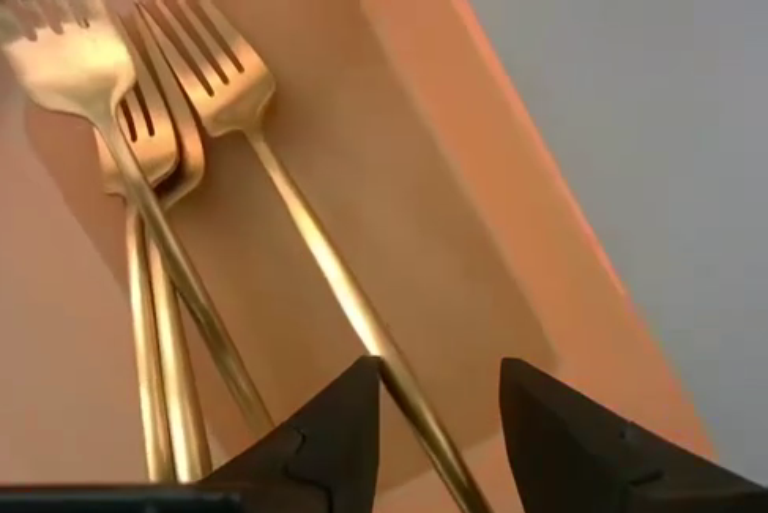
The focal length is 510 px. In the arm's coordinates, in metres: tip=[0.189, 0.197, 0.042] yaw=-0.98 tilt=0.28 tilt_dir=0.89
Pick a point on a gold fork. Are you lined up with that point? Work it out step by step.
Gold fork: pixel (231, 93)
Going straight down, the gripper lands at: (442, 339)
Error right in the image ≈ -0.057 m
Error up in the image ≈ 0.069 m
Image right, in the arm's axes = (cos(yaw), sin(yaw)) = (cos(-0.98), sin(-0.98)) = (0.557, -0.830)
Image up, in the arm's axes = (-sin(yaw), cos(yaw)) = (0.830, 0.557)
Move = error right × image right + error up × image up = -0.057 × (0.557, -0.830) + 0.069 × (0.830, 0.557) = (0.026, 0.086) m
Target = tip + move = (0.189, 0.197) + (0.026, 0.086) = (0.215, 0.283) m
Distance to move = √(0.026² + 0.086²) = 0.090 m
Lined up (within 0.02 m)? 0.090 ≥ 0.02, so no
